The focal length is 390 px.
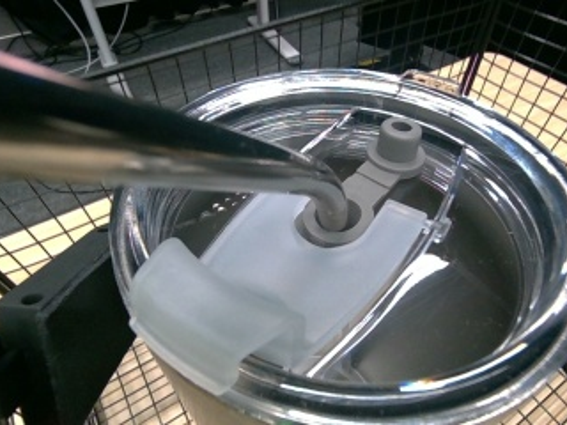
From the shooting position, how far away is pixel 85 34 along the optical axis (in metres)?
1.747

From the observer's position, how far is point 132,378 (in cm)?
23.5

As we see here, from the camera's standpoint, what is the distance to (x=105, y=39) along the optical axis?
1633mm

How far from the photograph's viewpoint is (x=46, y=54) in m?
1.803

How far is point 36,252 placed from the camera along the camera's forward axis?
0.297 m

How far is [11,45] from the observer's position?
5.919 ft

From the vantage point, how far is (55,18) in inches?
67.07
